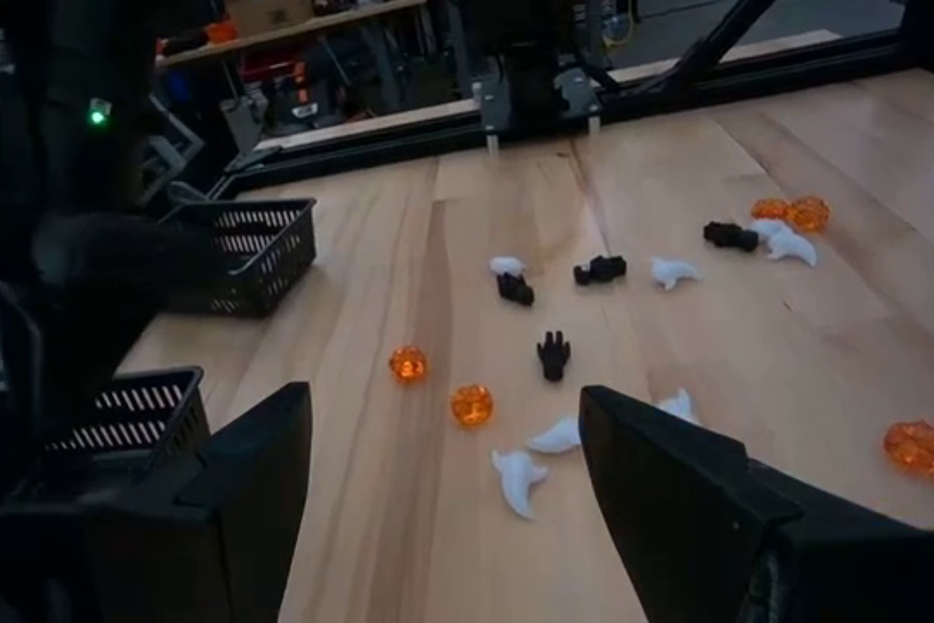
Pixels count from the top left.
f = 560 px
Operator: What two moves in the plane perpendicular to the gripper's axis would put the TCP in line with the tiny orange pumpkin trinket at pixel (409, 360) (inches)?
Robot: Left: 0.8 in, down: 3.5 in.
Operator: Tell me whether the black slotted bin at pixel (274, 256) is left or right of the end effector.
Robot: Left.
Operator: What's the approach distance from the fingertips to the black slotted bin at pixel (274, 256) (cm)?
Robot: Approx. 32.2 cm.
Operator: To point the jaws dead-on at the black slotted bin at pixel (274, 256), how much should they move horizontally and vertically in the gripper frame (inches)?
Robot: Left: 4.9 in, down: 1.9 in.
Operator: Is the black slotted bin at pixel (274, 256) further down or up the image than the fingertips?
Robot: Up.
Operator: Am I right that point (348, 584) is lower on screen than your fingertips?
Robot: Yes.
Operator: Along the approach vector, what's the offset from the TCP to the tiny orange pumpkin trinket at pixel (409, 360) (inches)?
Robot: Approx. 8.6 in.
